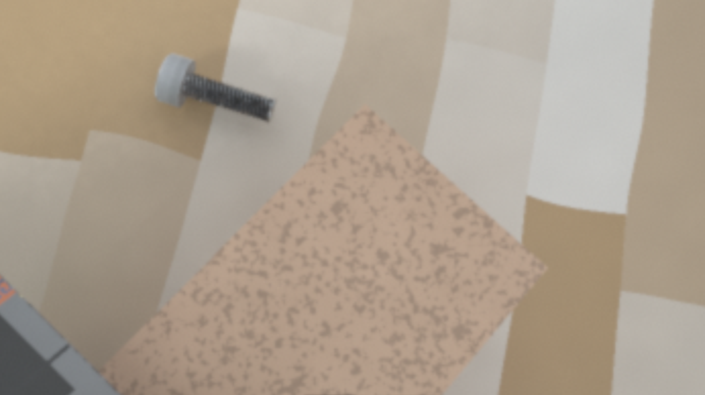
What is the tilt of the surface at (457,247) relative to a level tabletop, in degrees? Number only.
0
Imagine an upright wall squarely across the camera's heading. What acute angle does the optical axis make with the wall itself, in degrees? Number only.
15
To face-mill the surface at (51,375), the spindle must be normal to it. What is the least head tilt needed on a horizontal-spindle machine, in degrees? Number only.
69
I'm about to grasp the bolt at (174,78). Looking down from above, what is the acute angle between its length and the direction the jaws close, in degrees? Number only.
16
